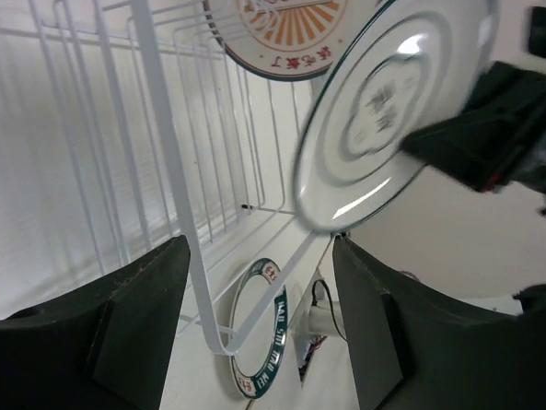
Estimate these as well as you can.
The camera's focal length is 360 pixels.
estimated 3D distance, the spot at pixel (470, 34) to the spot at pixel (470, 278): 35.4 in
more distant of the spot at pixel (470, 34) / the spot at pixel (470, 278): the spot at pixel (470, 278)
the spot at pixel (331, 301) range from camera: 26.8 in
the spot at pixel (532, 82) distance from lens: 10.8 in
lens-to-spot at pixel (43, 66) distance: 9.2 in
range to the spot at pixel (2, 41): 8.3 in
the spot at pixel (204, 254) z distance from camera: 15.5 in
